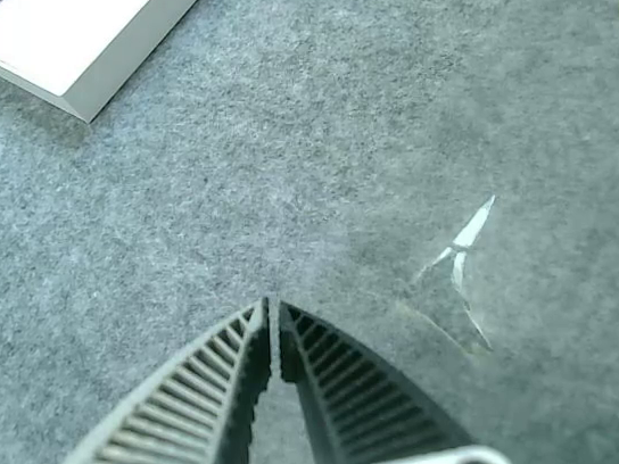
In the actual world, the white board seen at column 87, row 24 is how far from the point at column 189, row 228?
12.9 cm
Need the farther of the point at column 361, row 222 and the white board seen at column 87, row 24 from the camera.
the white board seen at column 87, row 24
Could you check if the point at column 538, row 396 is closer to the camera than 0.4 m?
yes
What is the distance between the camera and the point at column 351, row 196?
20.2 cm
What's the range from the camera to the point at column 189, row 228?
21.5 cm
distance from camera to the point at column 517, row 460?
14.9 cm
